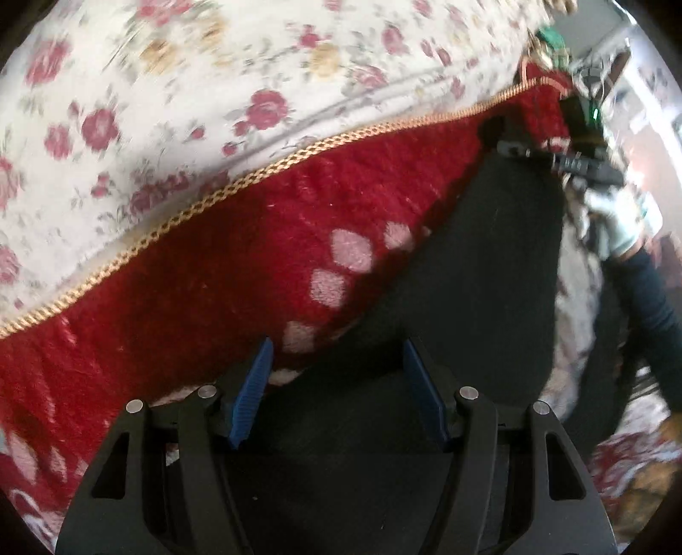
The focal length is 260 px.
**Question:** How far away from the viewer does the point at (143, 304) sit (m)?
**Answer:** 0.113 m

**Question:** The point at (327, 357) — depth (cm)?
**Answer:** 12.0 cm

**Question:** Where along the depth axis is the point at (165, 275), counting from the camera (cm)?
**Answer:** 12.2 cm

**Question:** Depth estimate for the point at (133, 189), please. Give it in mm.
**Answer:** 102 mm

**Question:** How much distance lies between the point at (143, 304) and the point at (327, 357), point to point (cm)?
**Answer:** 10.3 cm

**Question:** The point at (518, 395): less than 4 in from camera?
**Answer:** no

